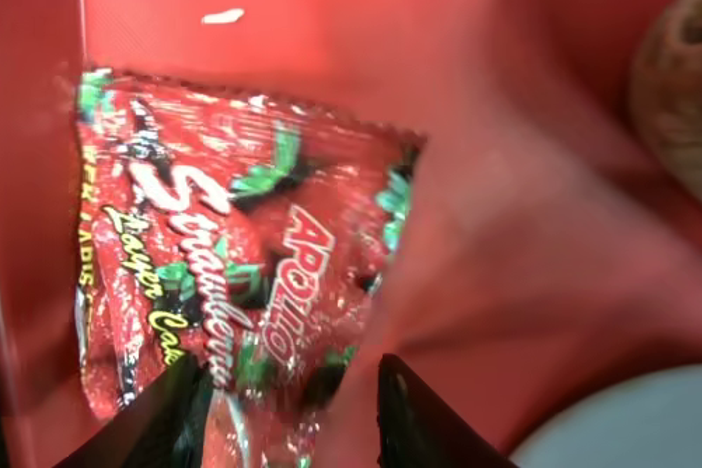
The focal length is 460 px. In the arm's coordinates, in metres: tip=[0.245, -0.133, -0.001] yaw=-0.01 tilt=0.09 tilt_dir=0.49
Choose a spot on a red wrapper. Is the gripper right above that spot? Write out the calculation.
Red wrapper: pixel (247, 189)
Where the gripper would land: (287, 364)
Error right in the picture ≈ -0.007 m
Error up in the picture ≈ 0.040 m
Picture right, in the arm's axes = (cos(yaw), sin(yaw)) = (cos(-0.01), sin(-0.01)) = (1.000, -0.010)
Picture up, in the arm's axes = (-sin(yaw), cos(yaw)) = (0.010, 1.000)
Move = error right · picture right + error up · picture up = -0.007 · (1.000, -0.010) + 0.040 · (0.010, 1.000) = (-0.007, 0.040) m
New position = tip + move = (0.245, -0.133) + (-0.007, 0.040) = (0.238, -0.093) m
Length of the move = √((-0.007)² + 0.040²) = 0.041 m
Lined up (within 0.02 m)? 0.041 ≥ 0.02, so no
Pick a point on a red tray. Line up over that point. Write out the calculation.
Red tray: pixel (562, 290)
Where the gripper would land: (287, 364)
Error right in the picture ≈ 0.062 m
Error up in the picture ≈ 0.014 m
Picture right, in the arm's axes = (cos(yaw), sin(yaw)) = (cos(-0.01), sin(-0.01)) = (1.000, -0.010)
Picture up, in the arm's axes = (-sin(yaw), cos(yaw)) = (0.010, 1.000)
Move = error right · picture right + error up · picture up = 0.062 · (1.000, -0.010) + 0.014 · (0.010, 1.000) = (0.062, 0.013) m
New position = tip + move = (0.245, -0.133) + (0.062, 0.013) = (0.307, -0.120) m
Length of the move = √(0.062² + 0.013²) = 0.063 m
Lined up already (within 0.02 m)? 0.063 ≥ 0.02, so no
